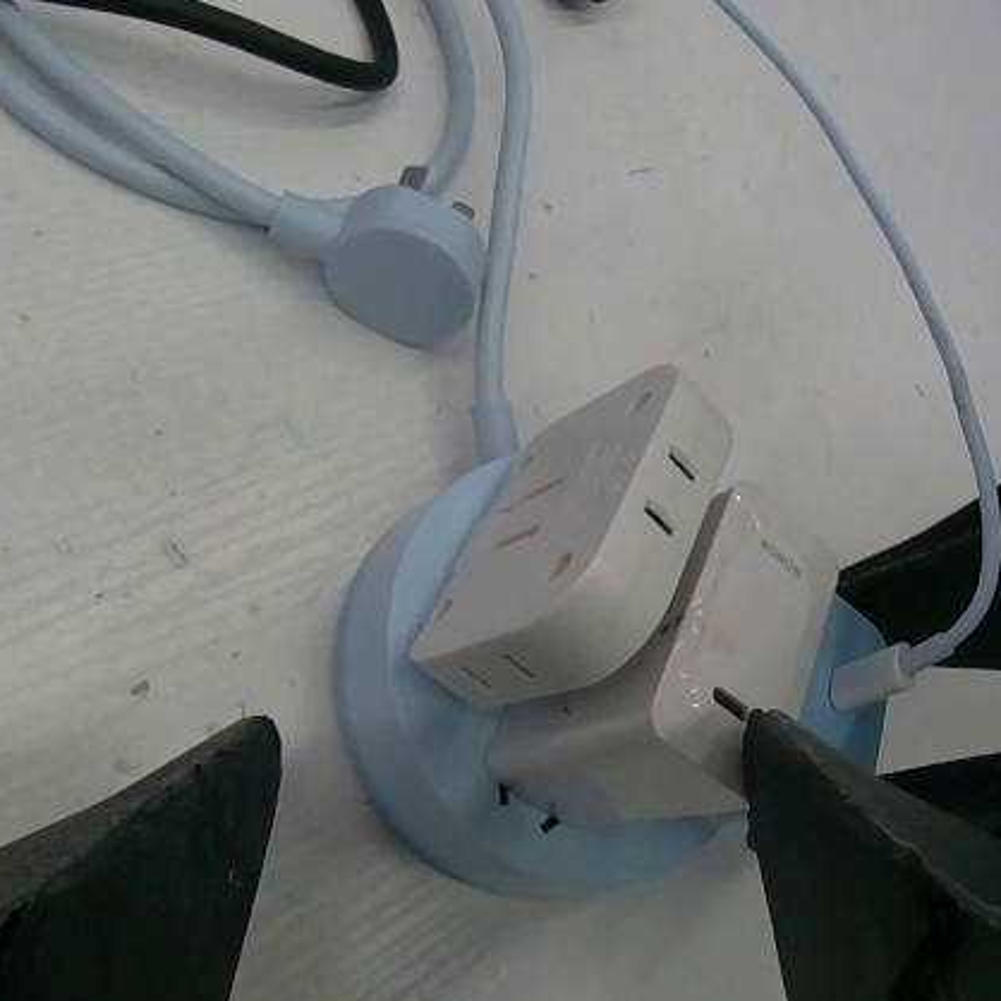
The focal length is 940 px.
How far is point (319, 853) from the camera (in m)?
0.19
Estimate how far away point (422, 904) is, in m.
0.20
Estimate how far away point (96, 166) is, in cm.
20.4
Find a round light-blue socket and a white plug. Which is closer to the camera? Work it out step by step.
Round light-blue socket: pixel (417, 741), depth: about 17.9 cm
White plug: pixel (566, 573), depth: about 14.8 cm
Depths: 14.8 < 17.9
Answer: white plug
